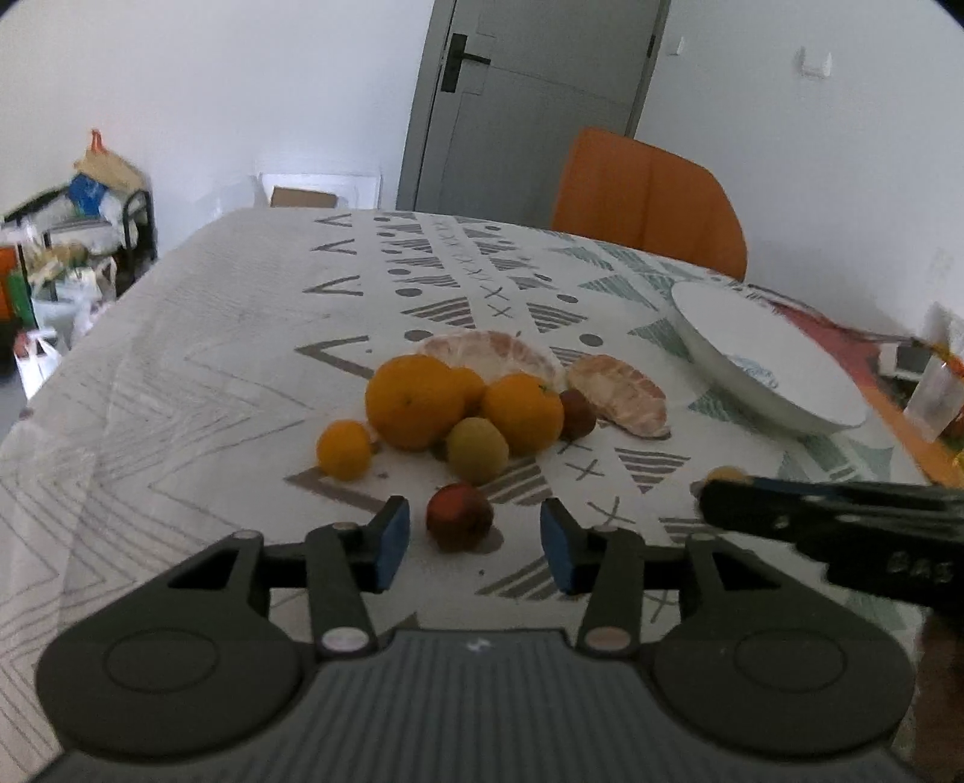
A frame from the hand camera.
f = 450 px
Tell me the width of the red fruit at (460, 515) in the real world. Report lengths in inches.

0.9

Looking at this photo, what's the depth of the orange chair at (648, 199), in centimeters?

79.4

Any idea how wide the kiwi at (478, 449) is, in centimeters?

2.5

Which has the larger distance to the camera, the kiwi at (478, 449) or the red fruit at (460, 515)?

kiwi

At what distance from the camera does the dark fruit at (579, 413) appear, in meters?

0.220

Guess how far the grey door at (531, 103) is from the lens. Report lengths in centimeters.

140.1

